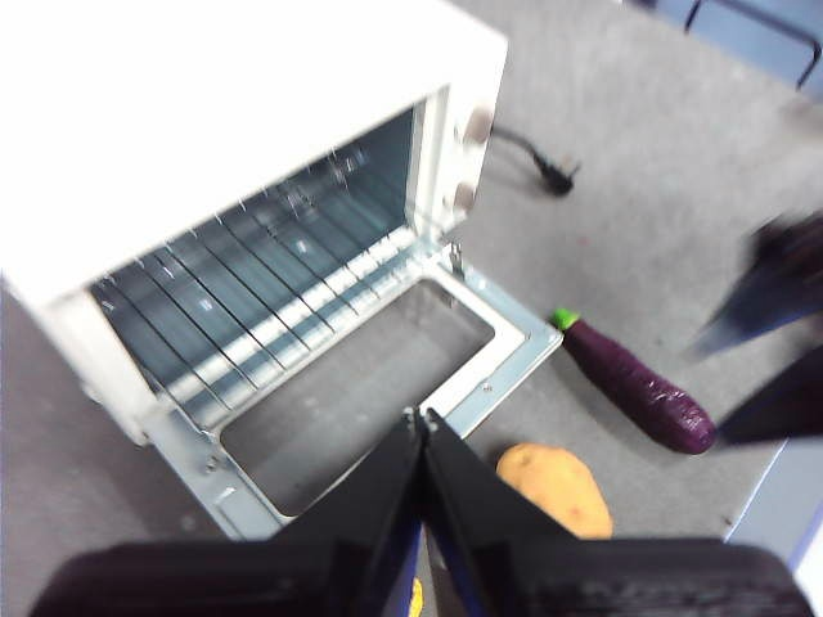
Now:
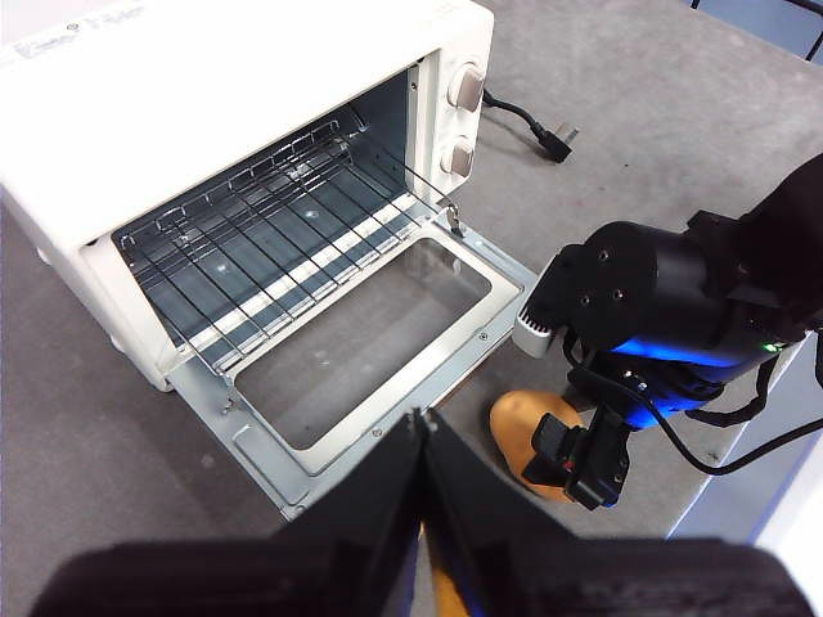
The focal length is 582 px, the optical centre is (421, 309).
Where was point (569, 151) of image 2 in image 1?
[571, 184]
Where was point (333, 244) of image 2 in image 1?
[326, 283]
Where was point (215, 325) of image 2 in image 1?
[197, 373]
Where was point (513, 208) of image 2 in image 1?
[515, 244]
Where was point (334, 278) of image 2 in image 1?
[328, 322]
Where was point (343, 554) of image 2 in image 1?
on the gripper
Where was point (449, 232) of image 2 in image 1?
[450, 272]
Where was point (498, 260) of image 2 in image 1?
[501, 303]
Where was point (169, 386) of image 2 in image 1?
[146, 440]
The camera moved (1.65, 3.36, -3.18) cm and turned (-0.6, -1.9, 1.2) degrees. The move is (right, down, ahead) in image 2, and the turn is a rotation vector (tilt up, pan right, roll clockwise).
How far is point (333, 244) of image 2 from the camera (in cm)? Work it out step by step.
Same point in image 1: (326, 283)
Lens distortion: small
Without the rotation = (326, 283) rotated by (0.6, 1.9, -1.2) degrees = (345, 279)
Parallax in y = 279 - 244 = 35 px
Pixels from centre = 279 - 309 = -30 px
Depth = (focal length * move down - pixels from centre * move ahead) / parallax = (582 * 3.36 - (-30) * (-3.18)) / 35 = (1955.52 - 95.4) / 35 = 1860.12 / 35 = 53.1 cm
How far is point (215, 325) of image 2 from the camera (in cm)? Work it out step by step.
Same point in image 1: (197, 373)
Lens distortion: small
Without the rotation = (197, 373) rotated by (0.6, 1.9, -1.2) degrees = (220, 371)
Parallax in y = 371 - 325 = 46 px
Pixels from centre = 371 - 309 = 62 px
Depth = (focal length * move down - pixels from centre * move ahead) / parallax = (582 * 3.36 - 62 * (-3.18)) / 46 = (1955.52 - (-197.16)) / 46 = 2152.68 / 46 = 46.8 cm
